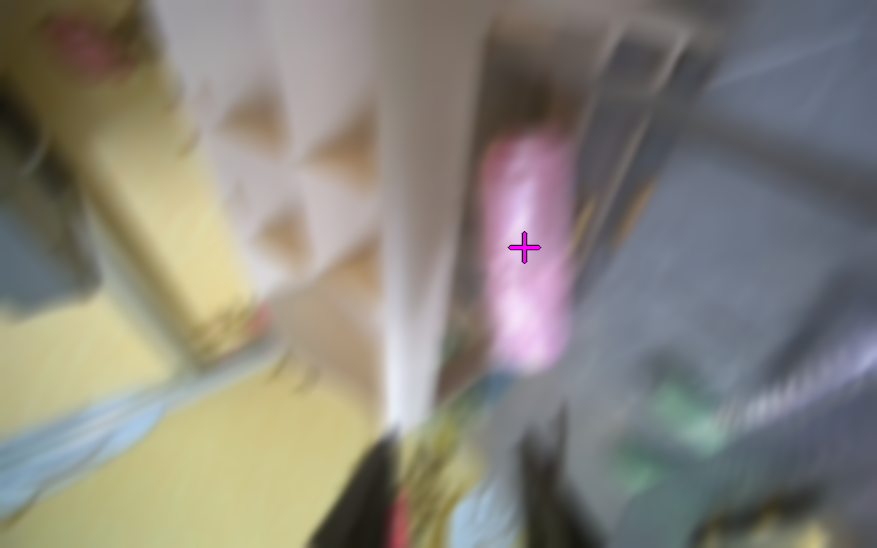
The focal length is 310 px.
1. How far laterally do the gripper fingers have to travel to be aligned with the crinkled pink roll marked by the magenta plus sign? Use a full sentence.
Laterally, the crinkled pink roll marked by the magenta plus sign lies away from the gripper tips by 3.2 cm to the right.
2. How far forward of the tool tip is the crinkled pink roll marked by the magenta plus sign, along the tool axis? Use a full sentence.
Measured along the approach axis, the fingertips are short of the crinkled pink roll marked by the magenta plus sign by 6.0 cm.
